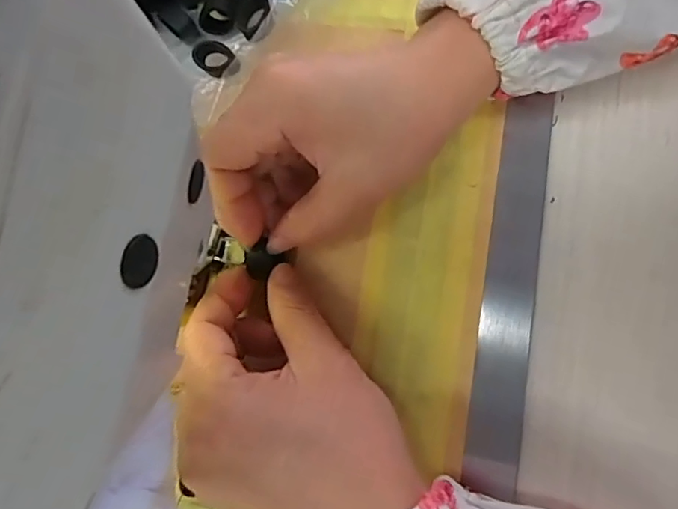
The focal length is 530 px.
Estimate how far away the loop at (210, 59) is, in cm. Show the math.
Opposite edges: (195, 44), (228, 68)
Physical size ≈ 2.0 cm
Size in pixels = sqrt((228 - 195)^2 + (68 - 44)^2) = 41 px
Distance from the camera = focal length * physical size / size in pixels = 530 * 2.0 / 41 = 25.9 cm
